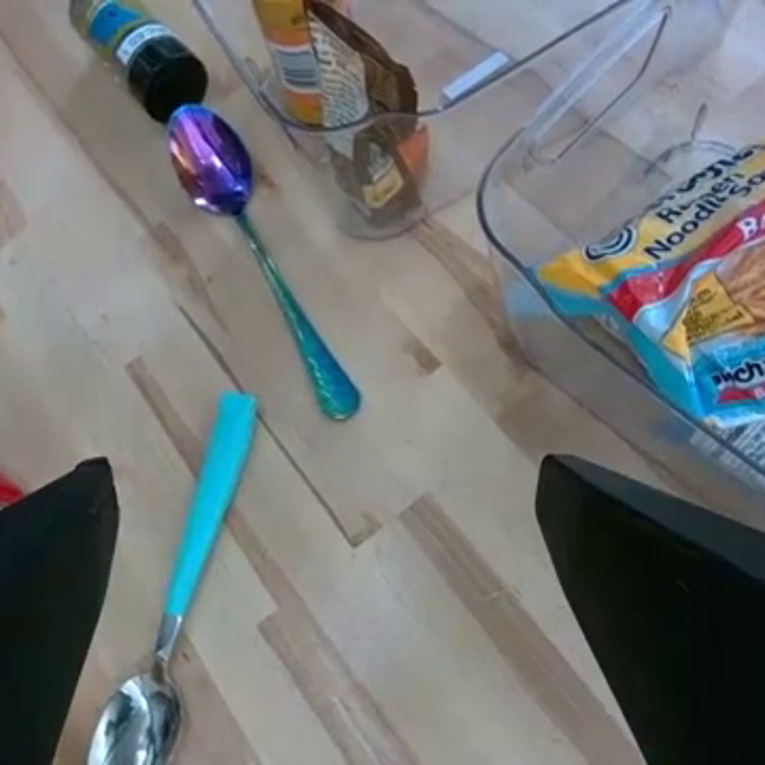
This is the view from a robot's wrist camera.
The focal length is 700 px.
<question>Turning the photo upside down by flipping it top to bottom, on which side would the teal-handled spoon located at x=213, y=168 appear, right or left?</question>
<answer>Left.</answer>
<question>To fix the centring error on the teal-handled spoon located at x=213, y=168, should the camera be rotated left or right?</question>
<answer>Left.</answer>
